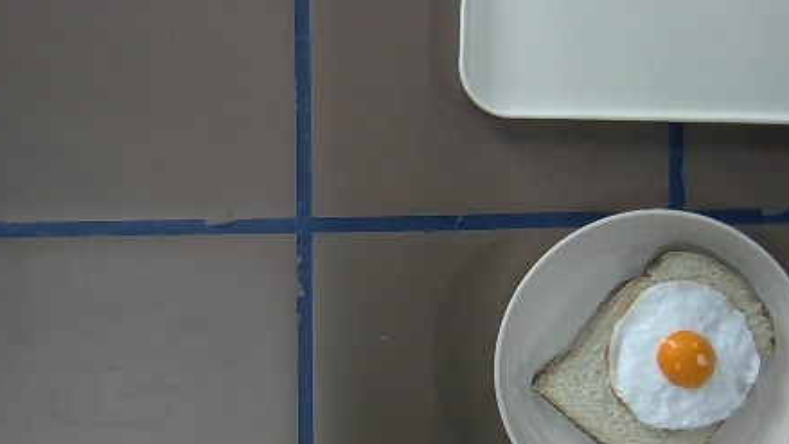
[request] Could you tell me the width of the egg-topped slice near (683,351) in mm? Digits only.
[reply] 91
